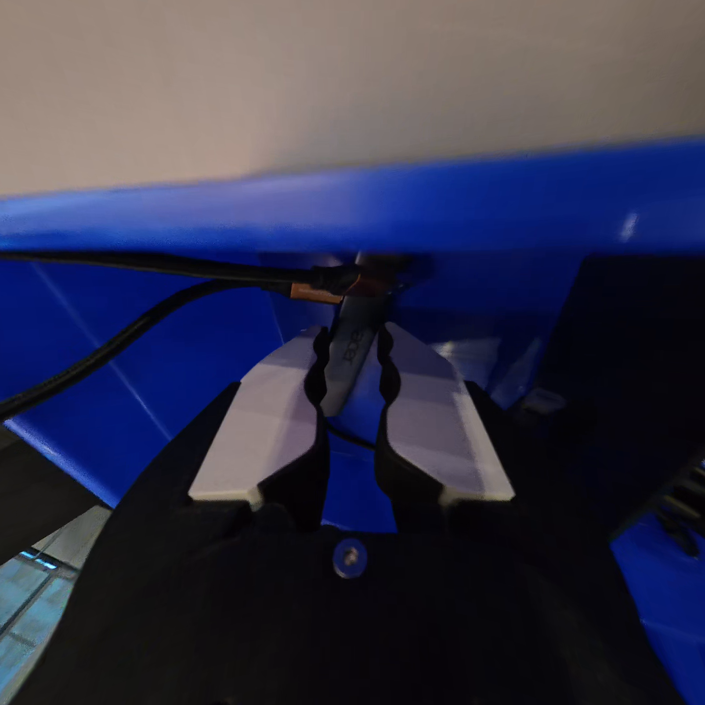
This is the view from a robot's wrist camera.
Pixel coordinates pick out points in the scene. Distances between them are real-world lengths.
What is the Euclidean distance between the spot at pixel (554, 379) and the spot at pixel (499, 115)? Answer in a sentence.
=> It's about 8.8cm.
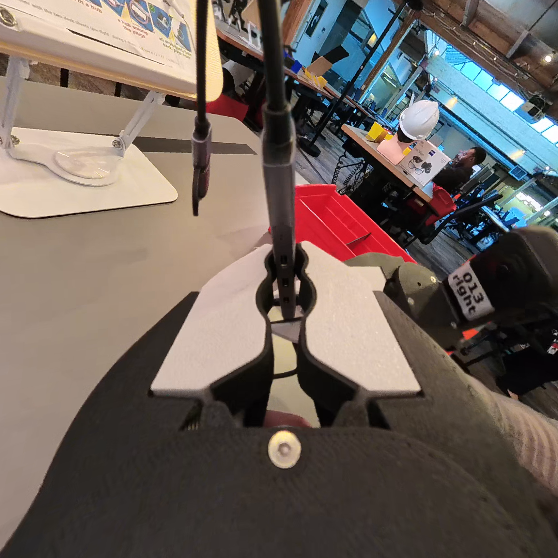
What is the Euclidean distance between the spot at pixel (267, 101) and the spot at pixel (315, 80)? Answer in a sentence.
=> It's about 414.5cm.
